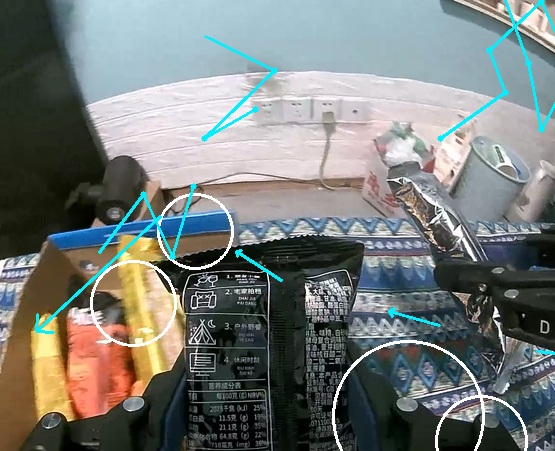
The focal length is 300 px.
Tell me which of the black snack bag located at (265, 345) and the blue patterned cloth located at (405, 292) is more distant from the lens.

the blue patterned cloth

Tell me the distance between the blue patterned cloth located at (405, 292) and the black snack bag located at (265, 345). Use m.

around 0.287 m

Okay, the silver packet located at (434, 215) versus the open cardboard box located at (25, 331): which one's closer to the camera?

the silver packet

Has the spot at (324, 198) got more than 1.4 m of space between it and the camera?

nope

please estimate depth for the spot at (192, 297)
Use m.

around 0.095 m

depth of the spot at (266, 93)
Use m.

around 0.778 m

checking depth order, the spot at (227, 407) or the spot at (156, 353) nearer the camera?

the spot at (227, 407)

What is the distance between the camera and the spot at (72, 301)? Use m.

around 0.209 m

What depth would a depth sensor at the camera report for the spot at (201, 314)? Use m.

around 0.093 m

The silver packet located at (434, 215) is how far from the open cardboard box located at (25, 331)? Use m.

around 0.359 m

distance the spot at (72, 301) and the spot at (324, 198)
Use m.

around 0.855 m

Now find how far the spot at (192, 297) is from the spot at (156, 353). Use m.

around 0.121 m

